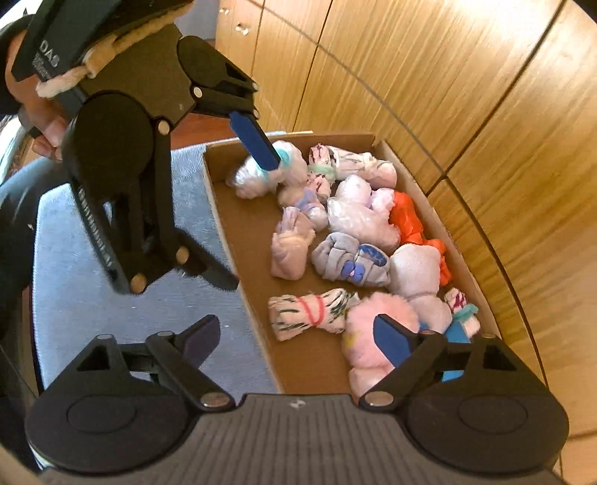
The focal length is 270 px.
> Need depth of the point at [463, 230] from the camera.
It's 26.8 centimeters away.
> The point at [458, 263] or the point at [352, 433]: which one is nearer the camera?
The point at [352, 433] is in front.
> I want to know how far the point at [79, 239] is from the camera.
Estimated at 22.1 centimeters.
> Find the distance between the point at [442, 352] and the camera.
7.6 centimeters, roughly.
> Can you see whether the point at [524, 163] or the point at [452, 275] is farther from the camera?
The point at [452, 275] is deeper.
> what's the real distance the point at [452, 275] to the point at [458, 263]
Around 1.6 centimeters.
